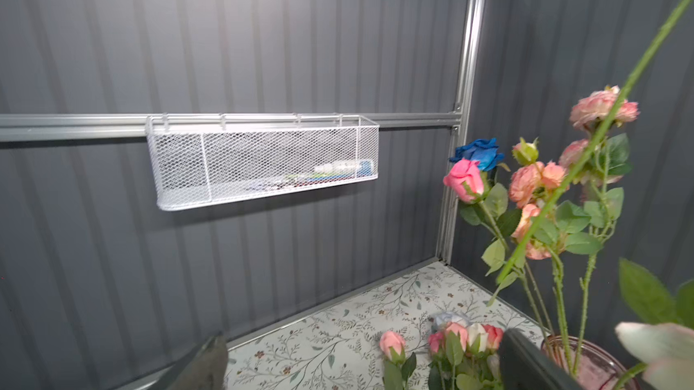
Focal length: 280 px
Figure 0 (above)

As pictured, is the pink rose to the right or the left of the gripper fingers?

Right.

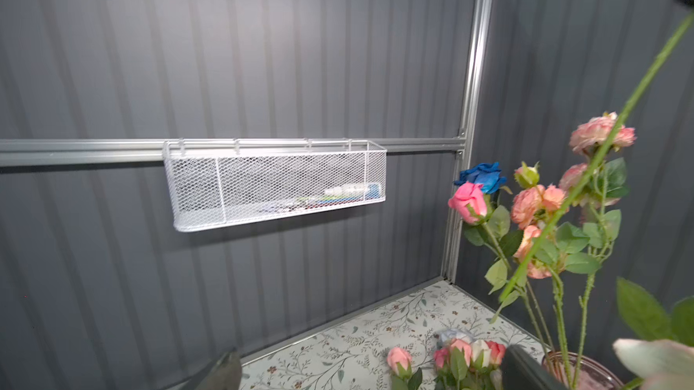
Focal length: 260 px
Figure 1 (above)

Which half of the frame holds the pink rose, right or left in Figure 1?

Right.

